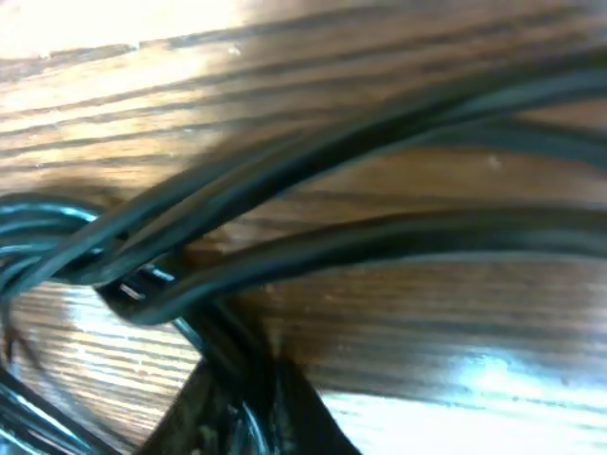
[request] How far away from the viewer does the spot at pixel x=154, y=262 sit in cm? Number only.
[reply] 8.9
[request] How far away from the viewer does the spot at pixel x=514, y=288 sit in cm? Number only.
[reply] 7.5
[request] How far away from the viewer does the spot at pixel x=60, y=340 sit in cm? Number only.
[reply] 12.0
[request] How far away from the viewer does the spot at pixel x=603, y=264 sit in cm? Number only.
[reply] 6.9
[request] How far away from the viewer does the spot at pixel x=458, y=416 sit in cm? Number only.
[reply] 8.8
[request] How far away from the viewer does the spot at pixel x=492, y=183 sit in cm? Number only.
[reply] 6.9
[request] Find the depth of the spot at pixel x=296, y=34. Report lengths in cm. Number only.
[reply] 6.8
